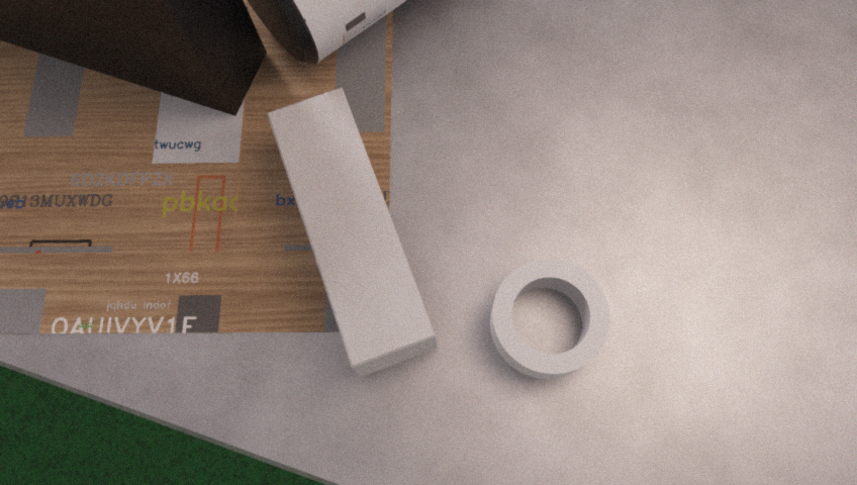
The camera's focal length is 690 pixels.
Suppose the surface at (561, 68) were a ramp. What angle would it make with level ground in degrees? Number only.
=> 0
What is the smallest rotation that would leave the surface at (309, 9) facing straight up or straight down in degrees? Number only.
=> 61
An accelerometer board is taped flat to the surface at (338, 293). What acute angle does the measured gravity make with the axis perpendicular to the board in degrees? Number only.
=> 0
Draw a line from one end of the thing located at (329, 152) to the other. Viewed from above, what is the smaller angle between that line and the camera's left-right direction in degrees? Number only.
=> 70
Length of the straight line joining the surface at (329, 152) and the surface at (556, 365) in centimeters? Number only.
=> 12.9
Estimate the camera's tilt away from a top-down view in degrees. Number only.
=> 17
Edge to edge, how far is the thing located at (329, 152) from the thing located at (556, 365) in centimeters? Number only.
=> 2.4
